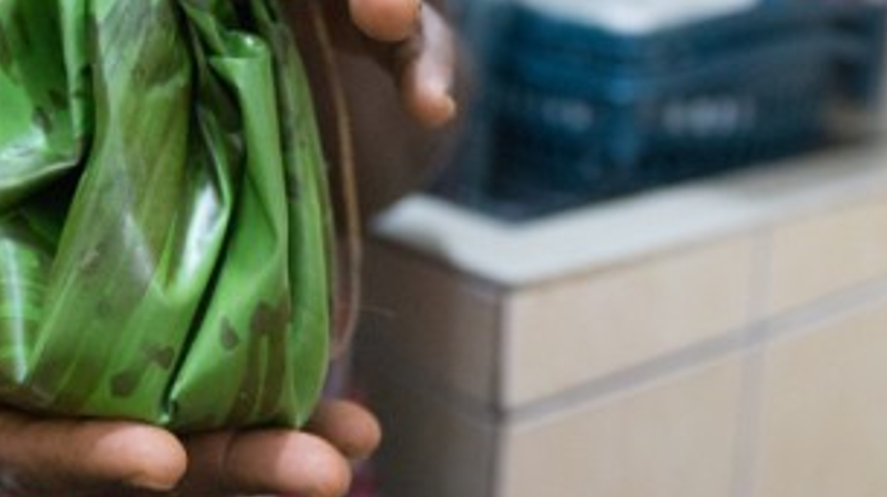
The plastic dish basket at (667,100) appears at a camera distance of 135 centimeters.
